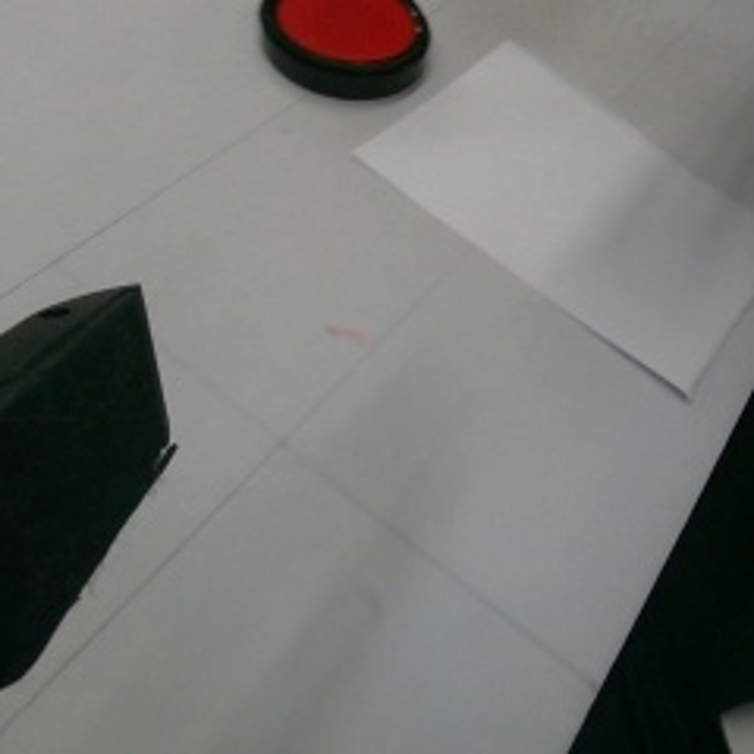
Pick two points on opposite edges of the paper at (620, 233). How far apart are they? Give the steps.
True size ≈ 14.8 cm
Edges: (427, 100), (737, 314)
Apparent size = √((737 − 427)² + (314 − 100)²) = 377 px
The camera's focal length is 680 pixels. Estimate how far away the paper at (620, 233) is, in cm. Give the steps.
Depth = focal length × true size / apparent size = 680 × 14.8 / 377 = 26.7 cm
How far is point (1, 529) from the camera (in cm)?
6.1
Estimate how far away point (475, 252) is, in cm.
24.2
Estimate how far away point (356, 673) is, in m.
0.166
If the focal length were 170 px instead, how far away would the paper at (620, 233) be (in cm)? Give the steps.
Depth = focal length × true size / apparent size = 170 × 14.8 / 377 = 6.7 cm
